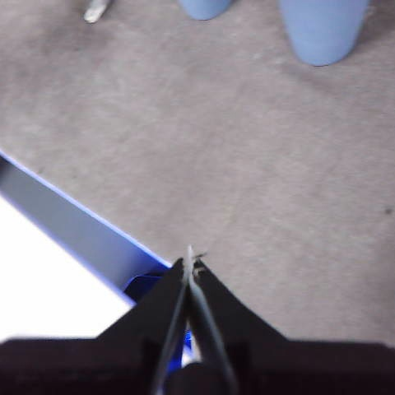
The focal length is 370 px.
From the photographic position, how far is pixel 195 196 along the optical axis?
350 millimetres

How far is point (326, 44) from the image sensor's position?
31.9 centimetres

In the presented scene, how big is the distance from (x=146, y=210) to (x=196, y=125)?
9.9cm

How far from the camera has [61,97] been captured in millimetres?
440

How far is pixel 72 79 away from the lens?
1.453ft

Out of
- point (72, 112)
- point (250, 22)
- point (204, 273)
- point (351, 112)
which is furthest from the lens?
point (72, 112)

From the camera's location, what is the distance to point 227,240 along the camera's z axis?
328mm

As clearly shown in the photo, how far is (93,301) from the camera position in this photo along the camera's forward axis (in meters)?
0.354

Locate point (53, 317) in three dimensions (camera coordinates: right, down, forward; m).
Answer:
(-0.140, 0.117, 0.360)

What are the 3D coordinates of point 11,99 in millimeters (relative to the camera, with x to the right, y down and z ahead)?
(-235, -124, 465)

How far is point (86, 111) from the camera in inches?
16.60

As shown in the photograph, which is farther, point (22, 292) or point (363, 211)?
point (22, 292)

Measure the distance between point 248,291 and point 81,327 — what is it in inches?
6.38

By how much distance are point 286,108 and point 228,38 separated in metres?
0.106

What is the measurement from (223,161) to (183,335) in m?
0.259

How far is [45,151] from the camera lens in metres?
0.422

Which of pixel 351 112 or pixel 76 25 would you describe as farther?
pixel 76 25
